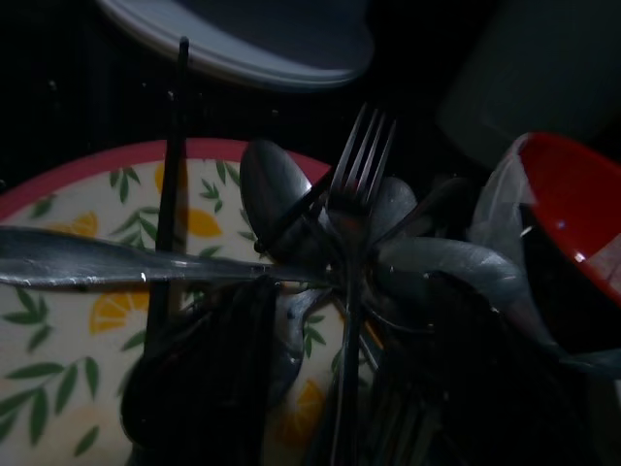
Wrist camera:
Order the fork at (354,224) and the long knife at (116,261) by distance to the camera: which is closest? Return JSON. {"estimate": "long knife"}
